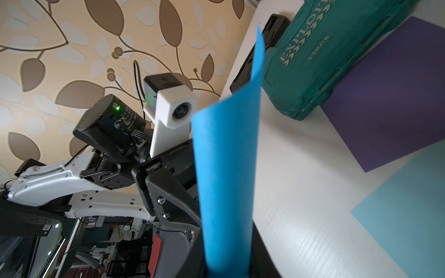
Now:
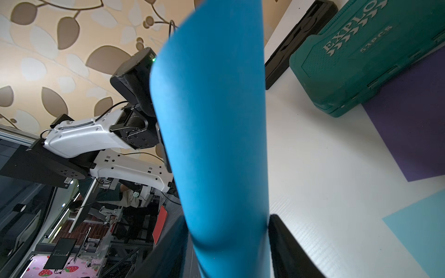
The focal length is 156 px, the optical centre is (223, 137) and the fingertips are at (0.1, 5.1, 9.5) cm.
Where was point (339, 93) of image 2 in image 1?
[297, 99]
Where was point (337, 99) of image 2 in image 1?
[296, 105]
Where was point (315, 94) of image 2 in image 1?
[278, 102]
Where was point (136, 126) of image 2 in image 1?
[108, 170]
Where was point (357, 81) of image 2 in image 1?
[310, 86]
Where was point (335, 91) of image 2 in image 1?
[294, 98]
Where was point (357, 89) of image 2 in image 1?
[311, 94]
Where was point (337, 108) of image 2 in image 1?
[299, 113]
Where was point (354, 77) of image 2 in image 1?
[306, 83]
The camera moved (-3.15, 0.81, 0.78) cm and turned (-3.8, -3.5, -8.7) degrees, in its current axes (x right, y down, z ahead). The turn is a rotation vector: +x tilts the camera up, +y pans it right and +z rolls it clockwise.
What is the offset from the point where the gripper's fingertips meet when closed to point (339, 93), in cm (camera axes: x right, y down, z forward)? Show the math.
Same point in image 1: (297, 99)
Lens distortion: small
Without the rotation = (297, 99) rotated by (3.8, 3.5, 8.7) degrees = (316, 99)
Shift in x = 316 - 339 = -23 px
Pixels from centre = 316 - 223 = 93 px
Depth = (focal length · move right - pixels from centre · move ahead) / shift = (156 · (-3.15) - 93 · 0.78) / (-23) = (-491.4 - 72.54) / (-23) = -563.94 / (-23) = 24.5 cm
Right of the camera ≈ 18.2 cm
Down from the camera ≈ -6.4 cm
Offset = (right, down, depth) - fingertips = (18.2, -6.4, 24.5) - (0.1, 5.1, 9.5) = (18.1, -11.5, 15.0) cm
Between the fingers? no
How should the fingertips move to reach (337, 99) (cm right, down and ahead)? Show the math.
Same point in image 1: (296, 105)
Lens distortion: small
Without the rotation = (296, 105) rotated by (3.8, 3.5, 8.7) degrees = (314, 106)
Shift in x = 314 - 337 = -23 px
Pixels from centre = 314 - 223 = 91 px
Depth = (focal length · move right - pixels from centre · move ahead) / shift = (156 · (-3.15) - 91 · 0.78) / (-23) = (-491.4 - 70.98) / (-23) = -562.38 / (-23) = 24.5 cm
Right of the camera ≈ 17.9 cm
Down from the camera ≈ -5.5 cm
Offset = (right, down, depth) - fingertips = (17.9, -5.5, 24.5) - (0.1, 5.1, 9.5) = (17.8, -10.6, 15.0) cm
Between the fingers? no
